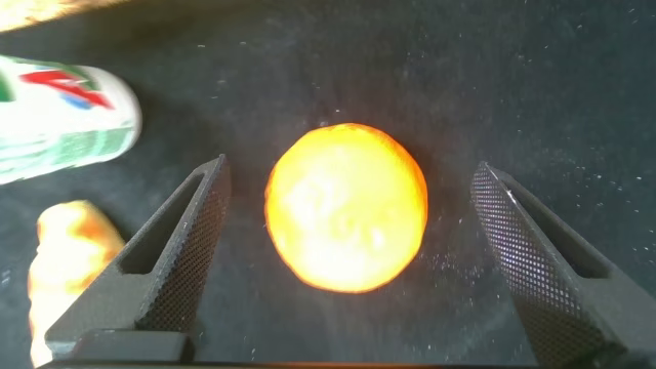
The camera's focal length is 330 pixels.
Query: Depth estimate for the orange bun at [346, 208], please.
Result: Roughly 11.9 cm.
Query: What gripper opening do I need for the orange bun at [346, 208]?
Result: Roughly 6.5 cm.
